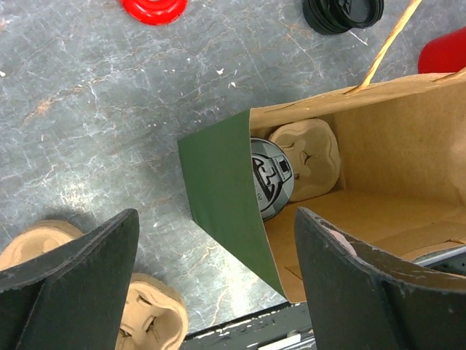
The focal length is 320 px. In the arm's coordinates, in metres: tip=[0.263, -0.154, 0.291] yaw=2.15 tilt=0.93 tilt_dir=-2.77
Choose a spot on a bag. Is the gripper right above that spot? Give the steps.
Bag: pixel (427, 193)
Spot straight below the gripper: (159, 193)
Offset right in the picture ≈ 0.246 m
Offset up in the picture ≈ 0.003 m
Picture right, in the arm's axes = (cos(yaw), sin(yaw)) = (cos(2.15), sin(2.15)) = (-0.547, 0.837)
Picture up, in the arm's axes = (-sin(yaw), cos(yaw)) = (-0.837, -0.547)
Move = offset right × picture right + offset up × picture up = 0.246 × (-0.547, 0.837) + 0.003 × (-0.837, -0.547) = (-0.137, 0.204) m
New position = tip + move = (0.263, -0.154) + (-0.137, 0.204) = (0.126, 0.050) m
Length of the move = √((-0.137)² + 0.204²) = 0.246 m
Lined up (within 0.02 m)? 0.246 ≥ 0.02, so no
